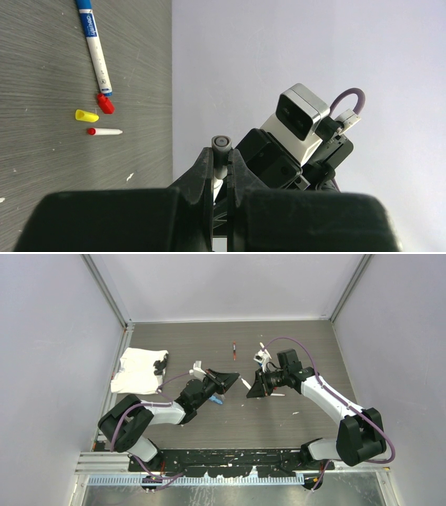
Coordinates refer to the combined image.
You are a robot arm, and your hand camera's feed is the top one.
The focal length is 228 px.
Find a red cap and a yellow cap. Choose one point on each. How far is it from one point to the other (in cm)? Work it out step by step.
Red cap: at (105, 103), depth ≈ 31.8 cm
Yellow cap: at (86, 116), depth ≈ 27.9 cm
Gap in the image plane ≈ 2.0 cm
Depth gap = 31.8 - 27.9 = 3.9 cm
Distance = √(gap in the image plane² + depth gap²) = √(2.0² + 3.9²) = 4.4 cm
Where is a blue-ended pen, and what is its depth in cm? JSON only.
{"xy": [95, 45], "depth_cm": 29.2}
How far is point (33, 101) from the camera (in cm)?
21.6
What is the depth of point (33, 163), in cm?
21.6
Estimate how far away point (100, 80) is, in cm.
31.1
